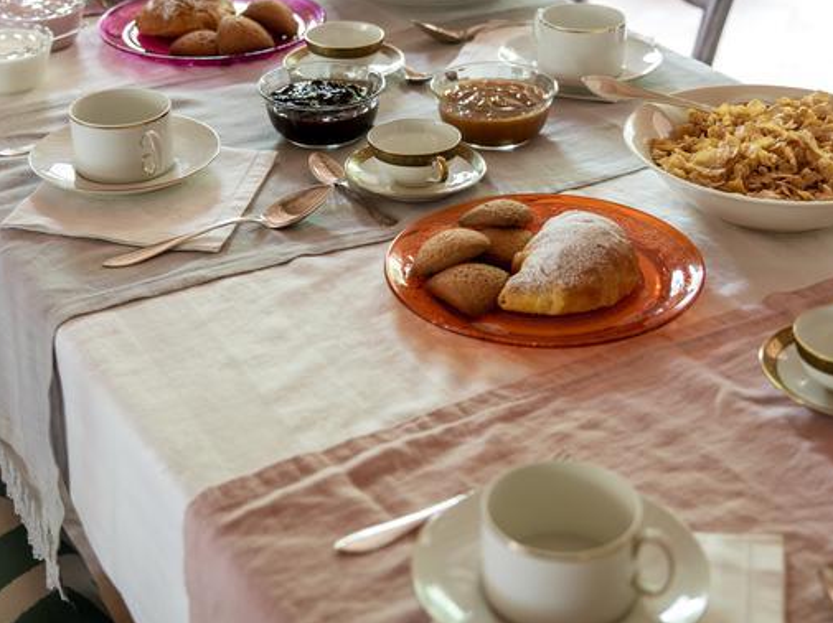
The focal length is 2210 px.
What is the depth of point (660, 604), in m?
1.181
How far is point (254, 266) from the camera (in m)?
1.515
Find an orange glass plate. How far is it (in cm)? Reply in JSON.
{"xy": [581, 330], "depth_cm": 143.5}
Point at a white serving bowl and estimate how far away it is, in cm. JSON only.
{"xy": [771, 206], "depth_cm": 152.3}
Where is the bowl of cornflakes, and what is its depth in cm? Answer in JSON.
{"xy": [779, 155], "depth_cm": 157.2}
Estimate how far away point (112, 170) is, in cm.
160.1
